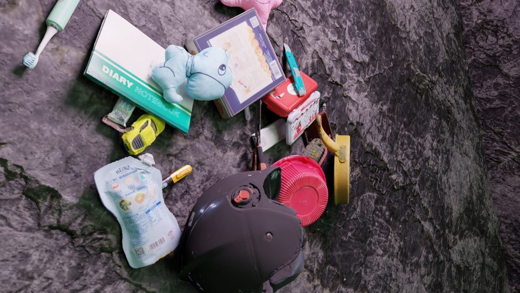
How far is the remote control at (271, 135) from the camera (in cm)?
92.2
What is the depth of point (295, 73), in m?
0.956
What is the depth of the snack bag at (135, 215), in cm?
64.7
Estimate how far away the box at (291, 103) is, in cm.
95.7
